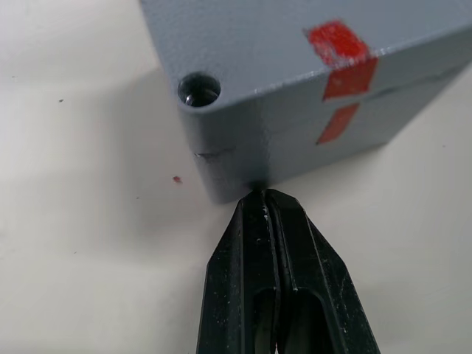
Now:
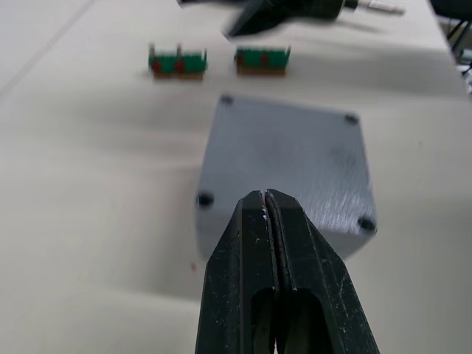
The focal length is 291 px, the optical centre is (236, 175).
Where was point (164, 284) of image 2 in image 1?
[138, 201]
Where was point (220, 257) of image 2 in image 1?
on the gripper
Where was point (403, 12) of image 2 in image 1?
out of view
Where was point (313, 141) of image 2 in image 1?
out of view
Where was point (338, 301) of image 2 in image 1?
on the gripper
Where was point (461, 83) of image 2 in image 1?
out of view
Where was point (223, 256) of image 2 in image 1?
on the gripper
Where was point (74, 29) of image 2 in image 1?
out of view
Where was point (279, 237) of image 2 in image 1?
on the gripper
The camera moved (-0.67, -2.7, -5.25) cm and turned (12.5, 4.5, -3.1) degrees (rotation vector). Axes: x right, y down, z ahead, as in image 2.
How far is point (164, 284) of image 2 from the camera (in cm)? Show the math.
Match in image 1: (138, 201)
Lens distortion: small
Corrected for the turn = (138, 201) rotated by (-12.5, -4.5, 3.1) degrees = (104, 263)
Shift in x = 104 - 164 = -60 px
Pixels from centre = 104 - 236 = -132 px
Depth = (focal length * move right - pixels from centre * move ahead) / shift = (291 * (-0.67) - (-132) * (-5.25)) / (-60) = (-194.97 - 693) / (-60) = -887.97 / (-60) = 14.8 cm
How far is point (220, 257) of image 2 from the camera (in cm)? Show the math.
Match in image 1: it moves with the camera, so can't triangulate
Estimated depth: about 6.6 cm
